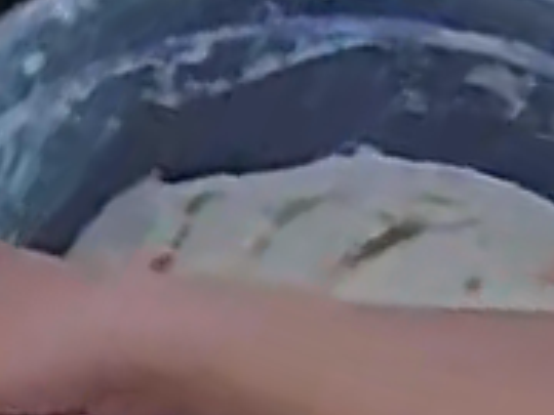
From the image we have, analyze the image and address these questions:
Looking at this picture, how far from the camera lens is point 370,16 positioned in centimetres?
87.4

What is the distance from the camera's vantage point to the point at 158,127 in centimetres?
89.5

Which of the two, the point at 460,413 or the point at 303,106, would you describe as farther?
the point at 303,106

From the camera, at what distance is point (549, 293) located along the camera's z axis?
0.832 metres

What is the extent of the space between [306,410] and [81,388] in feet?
0.248

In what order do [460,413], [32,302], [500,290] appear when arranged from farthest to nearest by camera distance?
[500,290]
[32,302]
[460,413]

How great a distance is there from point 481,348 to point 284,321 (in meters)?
0.061

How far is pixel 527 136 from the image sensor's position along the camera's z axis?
86.9cm

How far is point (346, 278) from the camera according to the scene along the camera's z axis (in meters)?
0.875

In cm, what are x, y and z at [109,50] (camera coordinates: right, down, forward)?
(-8.1, -7.6, 86.4)

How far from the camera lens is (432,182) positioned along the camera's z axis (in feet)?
2.890

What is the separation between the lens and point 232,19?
88.2 cm

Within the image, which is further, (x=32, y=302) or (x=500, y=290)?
(x=500, y=290)

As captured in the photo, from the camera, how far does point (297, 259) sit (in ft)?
2.901

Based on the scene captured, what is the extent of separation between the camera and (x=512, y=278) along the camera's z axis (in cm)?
83.5

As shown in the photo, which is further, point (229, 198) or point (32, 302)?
point (229, 198)

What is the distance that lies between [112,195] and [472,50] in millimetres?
194

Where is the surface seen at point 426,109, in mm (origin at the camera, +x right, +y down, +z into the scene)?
(76, -50, 889)

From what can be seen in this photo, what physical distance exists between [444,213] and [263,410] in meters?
0.341

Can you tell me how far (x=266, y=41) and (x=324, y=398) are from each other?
0.391 m

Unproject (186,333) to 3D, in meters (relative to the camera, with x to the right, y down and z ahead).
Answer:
(-0.028, 0.039, 0.538)

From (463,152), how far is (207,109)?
13.2 cm

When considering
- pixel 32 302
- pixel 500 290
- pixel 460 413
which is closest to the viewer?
pixel 460 413
